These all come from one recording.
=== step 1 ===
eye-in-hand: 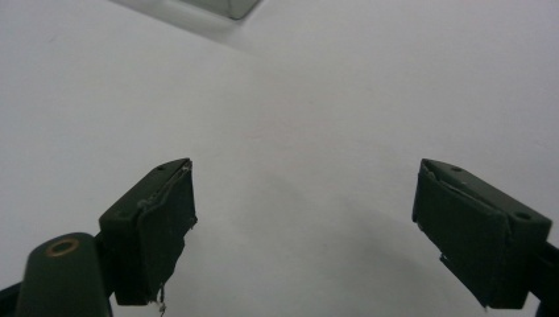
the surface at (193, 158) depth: 142 millimeters
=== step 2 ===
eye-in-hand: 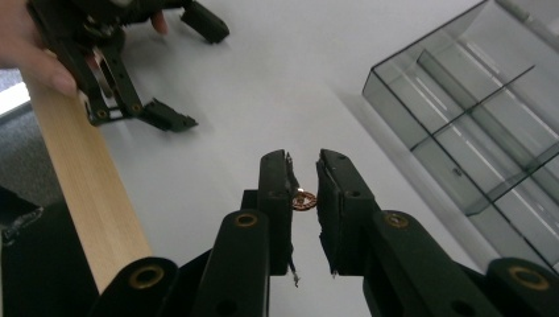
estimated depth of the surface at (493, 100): 243 millimeters
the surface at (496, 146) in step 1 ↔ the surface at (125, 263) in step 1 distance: 171 millimeters
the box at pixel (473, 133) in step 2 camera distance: 234 millimeters
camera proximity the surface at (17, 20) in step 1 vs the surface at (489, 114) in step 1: the surface at (489, 114) in step 1
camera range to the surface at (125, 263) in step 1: 64 millimeters
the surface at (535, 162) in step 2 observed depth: 222 millimeters
